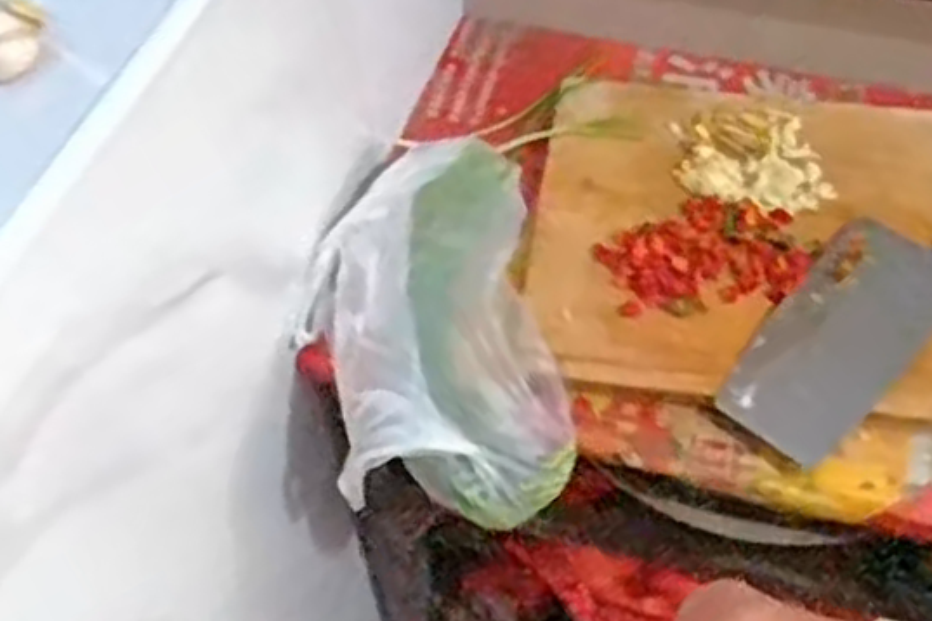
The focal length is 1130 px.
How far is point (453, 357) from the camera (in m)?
0.768
